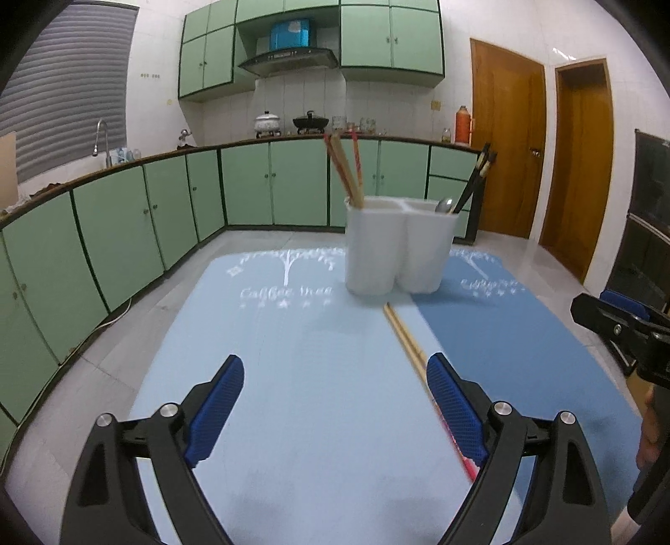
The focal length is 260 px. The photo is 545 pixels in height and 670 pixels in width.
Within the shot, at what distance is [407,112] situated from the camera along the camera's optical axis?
1867 mm

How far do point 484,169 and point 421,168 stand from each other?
1.609m

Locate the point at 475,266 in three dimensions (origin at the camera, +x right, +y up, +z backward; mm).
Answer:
(267, 35, -439)

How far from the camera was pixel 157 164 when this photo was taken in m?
1.150

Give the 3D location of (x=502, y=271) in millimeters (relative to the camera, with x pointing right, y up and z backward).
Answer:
(330, 28, -430)

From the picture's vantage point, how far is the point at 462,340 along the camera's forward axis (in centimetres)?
27.5

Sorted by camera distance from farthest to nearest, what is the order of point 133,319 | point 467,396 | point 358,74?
point 358,74 → point 133,319 → point 467,396

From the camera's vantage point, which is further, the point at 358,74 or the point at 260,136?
the point at 260,136

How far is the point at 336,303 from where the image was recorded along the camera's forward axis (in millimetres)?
337

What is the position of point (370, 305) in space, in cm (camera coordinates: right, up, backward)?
(4.7, -2.7, -33.6)

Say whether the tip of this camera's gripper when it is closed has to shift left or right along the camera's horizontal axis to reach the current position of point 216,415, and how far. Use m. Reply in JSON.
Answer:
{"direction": "left", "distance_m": 0.042}

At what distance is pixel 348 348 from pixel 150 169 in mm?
1566

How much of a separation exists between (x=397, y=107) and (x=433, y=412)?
242.9 cm

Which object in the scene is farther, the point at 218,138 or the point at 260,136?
the point at 218,138

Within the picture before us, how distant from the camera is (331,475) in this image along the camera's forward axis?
15.1cm

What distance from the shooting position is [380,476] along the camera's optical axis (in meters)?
0.149

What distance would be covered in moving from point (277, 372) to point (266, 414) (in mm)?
49

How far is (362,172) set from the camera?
1749 mm

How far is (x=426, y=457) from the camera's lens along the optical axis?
15.9cm

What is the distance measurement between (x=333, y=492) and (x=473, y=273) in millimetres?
409

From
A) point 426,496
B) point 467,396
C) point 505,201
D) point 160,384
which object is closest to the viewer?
point 467,396

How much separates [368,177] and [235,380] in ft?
6.165

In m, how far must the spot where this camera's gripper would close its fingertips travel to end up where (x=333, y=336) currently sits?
0.156

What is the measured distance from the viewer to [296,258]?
1.461 feet

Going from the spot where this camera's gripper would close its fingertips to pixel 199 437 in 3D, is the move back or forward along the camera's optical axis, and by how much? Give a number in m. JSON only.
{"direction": "back", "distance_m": 0.069}

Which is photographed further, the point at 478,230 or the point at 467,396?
the point at 478,230

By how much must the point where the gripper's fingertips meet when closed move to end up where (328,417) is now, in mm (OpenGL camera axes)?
(-6, -76, -66)
